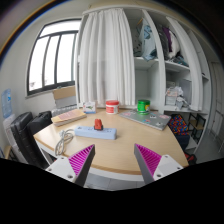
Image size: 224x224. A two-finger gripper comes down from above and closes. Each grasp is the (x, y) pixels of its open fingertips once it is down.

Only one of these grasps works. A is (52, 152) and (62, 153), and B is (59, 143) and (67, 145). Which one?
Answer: B

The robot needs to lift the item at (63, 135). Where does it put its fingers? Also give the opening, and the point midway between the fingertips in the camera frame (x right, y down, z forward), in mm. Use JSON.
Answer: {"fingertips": [[54, 146], [69, 141]], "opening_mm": 74, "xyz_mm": [-200, 129, 289]}

